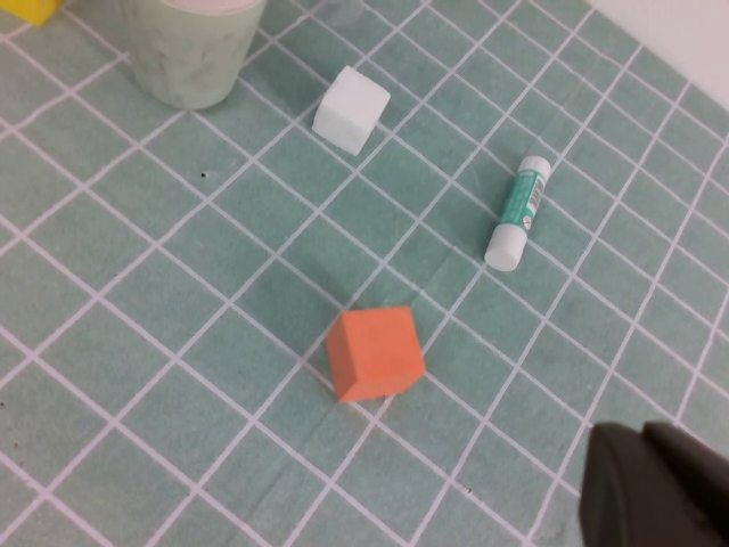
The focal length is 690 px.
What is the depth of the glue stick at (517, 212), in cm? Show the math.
Physical size: about 2.0 cm
Opposite edges: (504, 208), (534, 218)
Size in pixels = sqrt((534 - 504)^2 + (218 - 208)^2) = 32 px
Distance from the camera = focal length * physical size / size in pixels = 690 * 2.0 / 32 = 43.1 cm
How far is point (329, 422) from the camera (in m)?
0.35
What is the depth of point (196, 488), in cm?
31.9
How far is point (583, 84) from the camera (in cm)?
53.0
